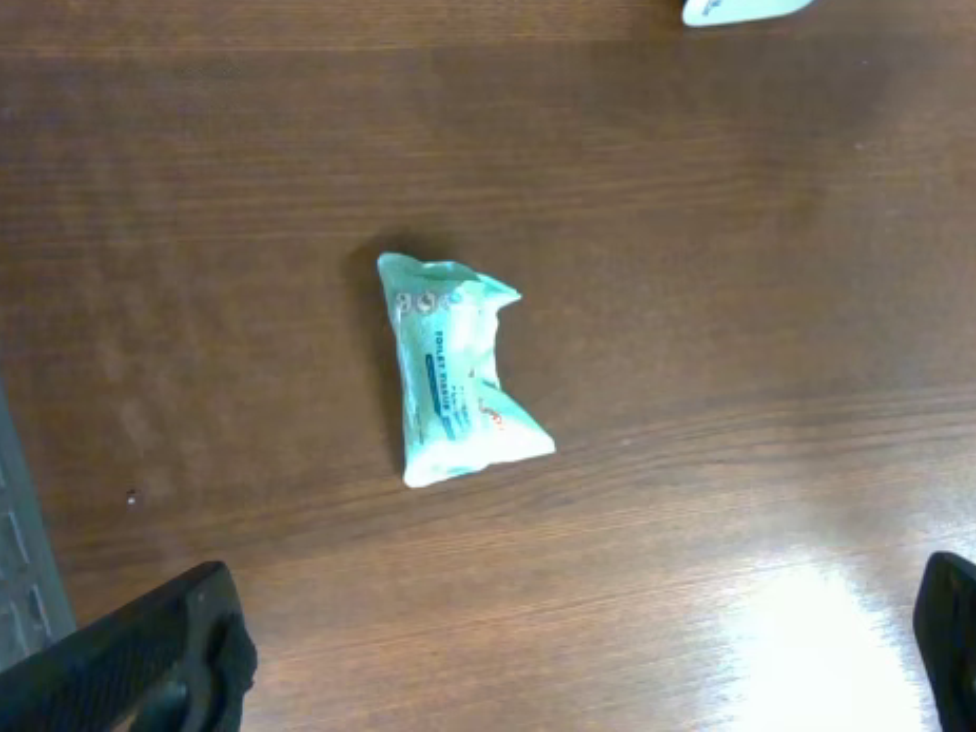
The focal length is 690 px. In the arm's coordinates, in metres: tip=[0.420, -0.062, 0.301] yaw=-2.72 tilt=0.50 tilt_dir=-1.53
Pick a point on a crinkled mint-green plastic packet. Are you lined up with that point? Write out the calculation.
Crinkled mint-green plastic packet: at (471, 429)
Where the gripper would land: (479, 420)
Offset right in the image: about -0.004 m
Offset up in the image: about -0.005 m
Image right, in the arm's axes = (cos(yaw), sin(yaw)) = (cos(-2.72), sin(-2.72)) = (-0.912, -0.409)
Image up, in the arm's axes = (-sin(yaw), cos(yaw)) = (0.409, -0.912)
Move = offset right * image right + offset up * image up = -0.004 * (-0.912, -0.409) + (-0.005) * (0.409, -0.912) = (0.002, 0.006) m
New position = tip + move = (0.420, -0.062) + (0.002, 0.006) = (0.422, -0.056) m
Length of the move = sqrt(0.002^2 + 0.006^2) = 0.006 m
Lined up (within 0.02 m)? 0.006 < 0.02, so yes
